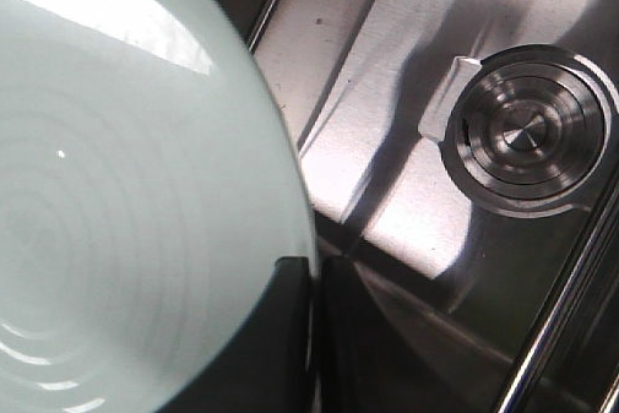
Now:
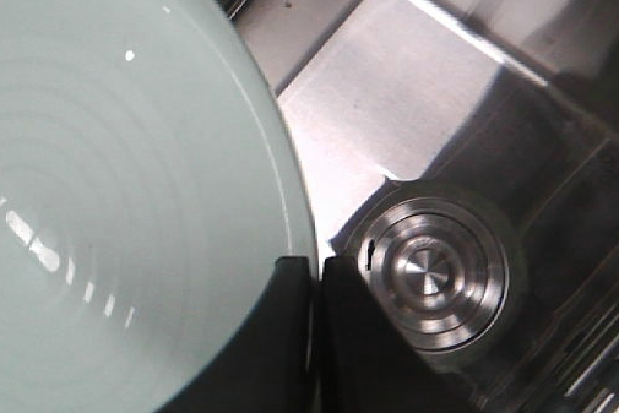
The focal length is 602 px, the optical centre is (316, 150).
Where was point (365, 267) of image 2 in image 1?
[464, 139]
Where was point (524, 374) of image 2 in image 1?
out of view
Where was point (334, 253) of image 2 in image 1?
[431, 136]
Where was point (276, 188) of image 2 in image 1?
moved
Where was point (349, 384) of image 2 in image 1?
on the gripper
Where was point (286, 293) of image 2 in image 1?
on the gripper
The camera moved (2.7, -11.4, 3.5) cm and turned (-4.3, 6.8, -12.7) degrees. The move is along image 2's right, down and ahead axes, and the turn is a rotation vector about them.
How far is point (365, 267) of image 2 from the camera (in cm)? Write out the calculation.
Same point in image 1: (464, 139)
Lens distortion: small
With the camera's turn undone = (464, 139) rotated by (4.3, -6.8, 12.7) degrees = (395, 119)
Parallax in y = 119 − 267 = -148 px
Pixels from centre = 119 − 150 = -31 px
Depth = (focal length × move down − pixels from centre × move ahead) / parallax = (602 × (-11.4) − (-31) × 3.5) / (-148) = (-6862.8 − (-108.5)) / (-148) = -6754.3 / (-148) = 45.6 cm
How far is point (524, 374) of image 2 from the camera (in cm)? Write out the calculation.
Same point in image 1: out of view, so can't triangulate
Estimated depth ≈ 40.3 cm
